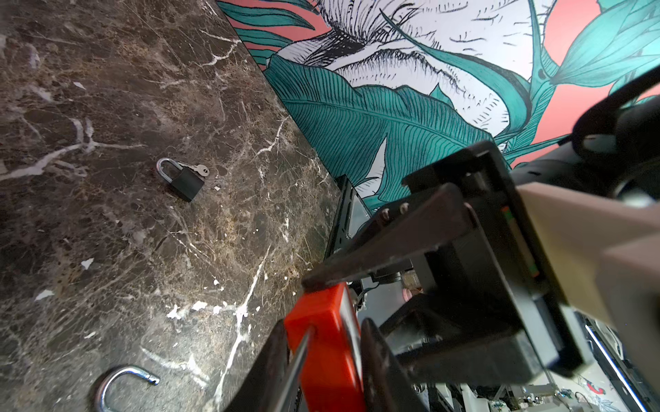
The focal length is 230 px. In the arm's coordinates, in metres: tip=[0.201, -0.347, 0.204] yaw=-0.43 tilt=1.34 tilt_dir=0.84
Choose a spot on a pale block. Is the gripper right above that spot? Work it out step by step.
Pale block: pixel (589, 228)
Where the gripper would land: (131, 377)
Error right in the picture ≈ 0.025 m
Error up in the picture ≈ 0.019 m
Picture right, in the arm's axes = (cos(yaw), sin(yaw)) = (cos(-0.43), sin(-0.43)) = (0.909, -0.417)
Picture up, in the arm's axes = (-sin(yaw), cos(yaw)) = (0.417, 0.909)
Move = error right × picture right + error up × picture up = 0.025 × (0.909, -0.417) + 0.019 × (0.417, 0.909) = (0.031, 0.007) m
Goal = tip + move = (0.201, -0.347) + (0.031, 0.007) = (0.232, -0.340) m
Distance to move = √(0.031² + 0.007²) = 0.032 m
Lined up (within 0.02 m)? 0.032 ≥ 0.02, so no
